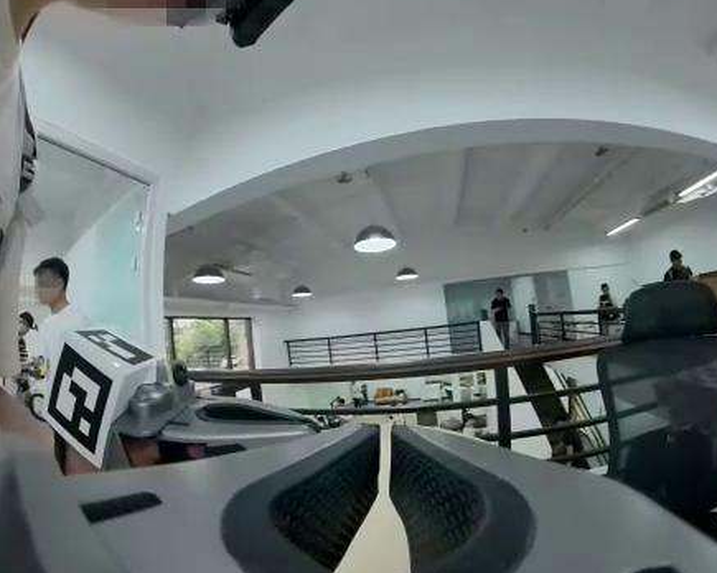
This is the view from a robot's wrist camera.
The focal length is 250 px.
The actual distance between pixel column 579, row 203 and pixel column 501, row 160 is close to 7.8 ft.
The actual distance between pixel column 379, row 200 and pixel column 498, row 216 is close to 10.0 ft.
The actual distance between pixel column 361, row 129 and pixel column 200, row 229 is close to 14.3 ft.
